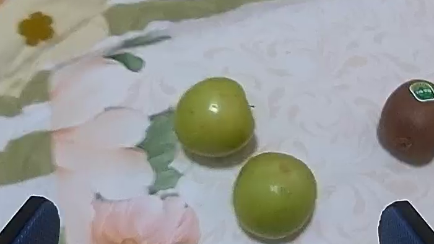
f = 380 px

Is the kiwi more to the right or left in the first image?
right
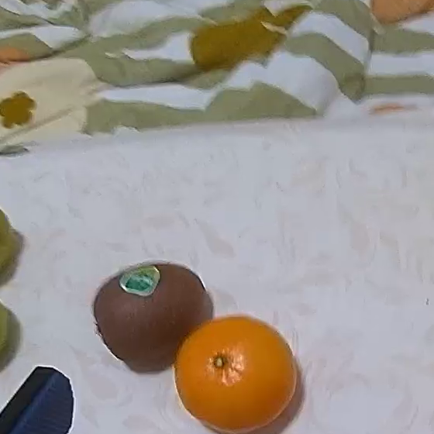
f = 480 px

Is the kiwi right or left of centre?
left
